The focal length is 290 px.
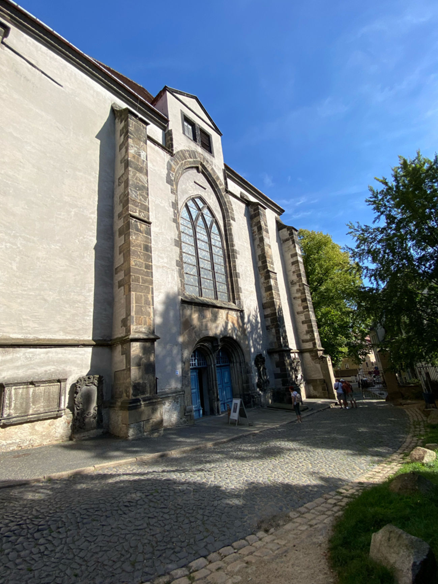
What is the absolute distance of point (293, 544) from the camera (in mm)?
2909

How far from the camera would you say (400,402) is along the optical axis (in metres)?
12.3

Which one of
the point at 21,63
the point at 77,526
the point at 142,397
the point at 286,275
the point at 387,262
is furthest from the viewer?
the point at 286,275

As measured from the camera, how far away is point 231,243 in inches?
584

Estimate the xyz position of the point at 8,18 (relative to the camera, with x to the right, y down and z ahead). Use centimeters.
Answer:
(-643, -837, 912)

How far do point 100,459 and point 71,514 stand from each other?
7.75 feet

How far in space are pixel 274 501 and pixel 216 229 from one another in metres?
12.4

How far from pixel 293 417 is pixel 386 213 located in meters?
9.06

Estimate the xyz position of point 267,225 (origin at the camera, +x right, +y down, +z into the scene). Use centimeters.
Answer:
(308, -422, 1852)

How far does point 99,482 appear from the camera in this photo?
4.43m

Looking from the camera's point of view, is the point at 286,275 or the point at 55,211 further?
the point at 286,275

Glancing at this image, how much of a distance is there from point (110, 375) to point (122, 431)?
5.56ft

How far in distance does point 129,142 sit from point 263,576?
11.4 meters

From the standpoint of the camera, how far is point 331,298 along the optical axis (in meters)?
22.0

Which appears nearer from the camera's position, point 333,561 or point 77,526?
point 333,561

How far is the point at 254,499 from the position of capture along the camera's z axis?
12.6 ft

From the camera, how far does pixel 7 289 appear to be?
7.11 m

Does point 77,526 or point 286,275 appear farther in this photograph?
point 286,275

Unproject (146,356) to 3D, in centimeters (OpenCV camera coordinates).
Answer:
(-204, 182, 819)

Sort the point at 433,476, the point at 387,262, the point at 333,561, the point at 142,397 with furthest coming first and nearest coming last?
1. the point at 387,262
2. the point at 142,397
3. the point at 433,476
4. the point at 333,561

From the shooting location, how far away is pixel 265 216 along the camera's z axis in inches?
705

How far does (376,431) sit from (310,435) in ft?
6.01

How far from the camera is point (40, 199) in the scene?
27.0ft
